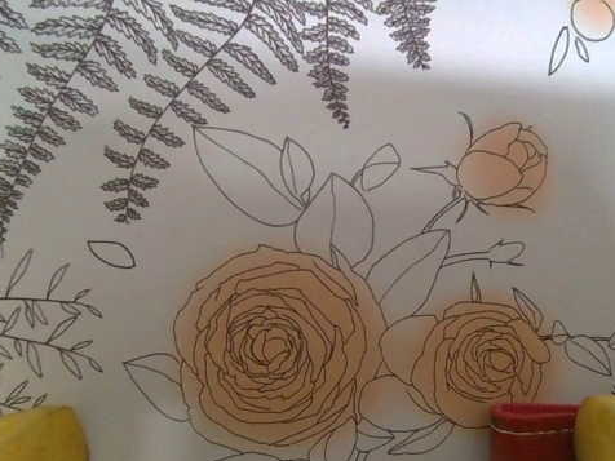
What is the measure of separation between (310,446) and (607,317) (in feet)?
0.217

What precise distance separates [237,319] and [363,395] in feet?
0.095

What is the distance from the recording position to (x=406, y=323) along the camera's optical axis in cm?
9.9

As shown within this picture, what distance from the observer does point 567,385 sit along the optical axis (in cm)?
10.2

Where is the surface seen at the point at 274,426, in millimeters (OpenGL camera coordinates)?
(-6, -38, -97)

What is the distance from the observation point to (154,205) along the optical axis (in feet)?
0.311

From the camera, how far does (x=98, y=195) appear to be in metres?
0.094

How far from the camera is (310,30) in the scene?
0.097 meters

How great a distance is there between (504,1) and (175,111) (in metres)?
0.068

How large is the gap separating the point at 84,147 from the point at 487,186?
78mm

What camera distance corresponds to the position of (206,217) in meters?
0.096

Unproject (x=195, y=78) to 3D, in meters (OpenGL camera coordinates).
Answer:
(-0.021, 0.029, -0.095)

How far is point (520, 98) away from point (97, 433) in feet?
0.344

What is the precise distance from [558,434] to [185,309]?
7.4 cm

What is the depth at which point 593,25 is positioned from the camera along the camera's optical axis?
3.98 inches

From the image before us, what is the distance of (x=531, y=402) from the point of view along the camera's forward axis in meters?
0.101

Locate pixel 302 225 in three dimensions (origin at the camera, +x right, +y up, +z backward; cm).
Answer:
(-0.1, 0.1, -9.7)

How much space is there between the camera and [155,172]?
9.5cm
